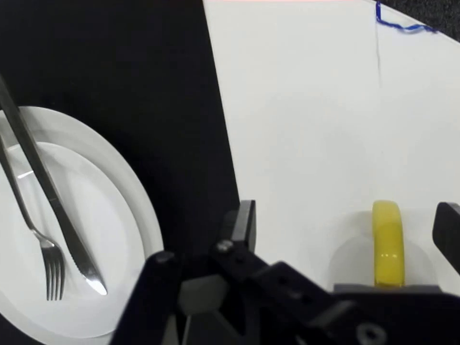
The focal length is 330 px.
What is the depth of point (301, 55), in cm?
23.7
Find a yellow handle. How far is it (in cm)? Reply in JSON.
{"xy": [385, 210], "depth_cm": 20.2}
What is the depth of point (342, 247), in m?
0.263
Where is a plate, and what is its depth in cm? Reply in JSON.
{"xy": [74, 320], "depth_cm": 32.4}
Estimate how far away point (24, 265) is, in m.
0.331
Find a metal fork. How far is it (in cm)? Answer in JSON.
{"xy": [51, 250], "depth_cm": 31.6}
